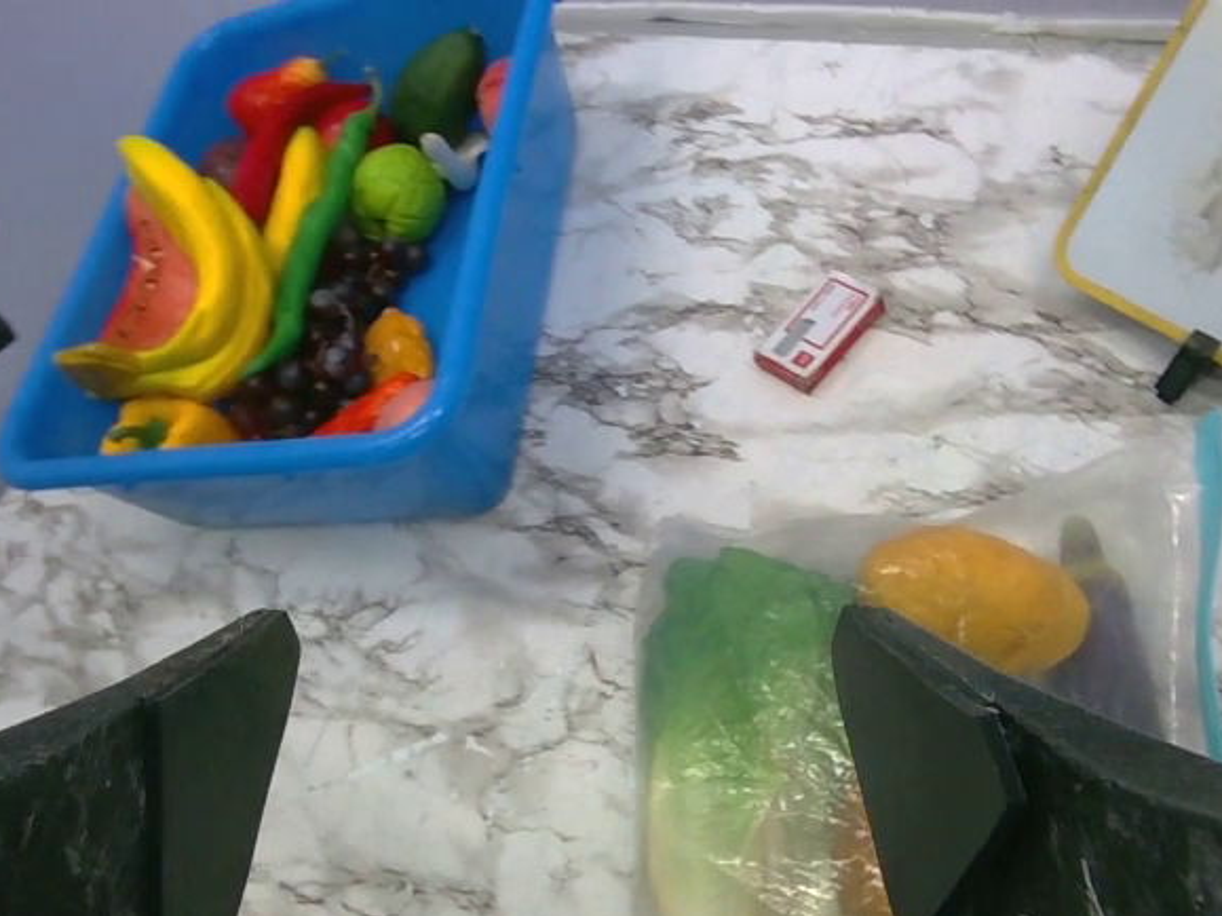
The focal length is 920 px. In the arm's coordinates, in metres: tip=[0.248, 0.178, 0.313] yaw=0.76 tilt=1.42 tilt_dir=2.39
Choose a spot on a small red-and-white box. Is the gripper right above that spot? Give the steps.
Small red-and-white box: pixel (822, 328)
Going straight down, the gripper lands at: (784, 854)
Offset right in the image ≈ 0.042 m
Offset up in the image ≈ 0.286 m
Image right, in the arm's axes = (cos(yaw), sin(yaw)) = (cos(0.76), sin(0.76)) = (0.725, 0.689)
Image up, in the arm's axes = (-sin(yaw), cos(yaw)) = (-0.689, 0.725)
Move = offset right * image right + offset up * image up = 0.042 * (0.725, 0.689) + 0.286 * (-0.689, 0.725) = (-0.167, 0.236) m
Goal = tip + move = (0.248, 0.178) + (-0.167, 0.236) = (0.081, 0.414) m
Distance to move = sqrt((-0.167)^2 + 0.236^2) = 0.289 m
Lined up (within 0.02 m)? 0.289 >= 0.02, so no
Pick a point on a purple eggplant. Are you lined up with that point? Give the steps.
Purple eggplant: pixel (1102, 676)
Going straight down, the gripper lands at: (784, 854)
Offset right in the image ≈ 0.130 m
Offset up in the image ≈ 0.072 m
Image right, in the arm's axes = (cos(yaw), sin(yaw)) = (cos(0.76), sin(0.76)) = (0.725, 0.689)
Image up, in the arm's axes = (-sin(yaw), cos(yaw)) = (-0.689, 0.725)
Move = offset right * image right + offset up * image up = 0.130 * (0.725, 0.689) + 0.072 * (-0.689, 0.725) = (0.045, 0.142) m
Goal = tip + move = (0.248, 0.178) + (0.045, 0.142) = (0.293, 0.320) m
Distance to move = sqrt(0.045^2 + 0.142^2) = 0.149 m
Lined up (within 0.02 m)? 0.149 >= 0.02, so no
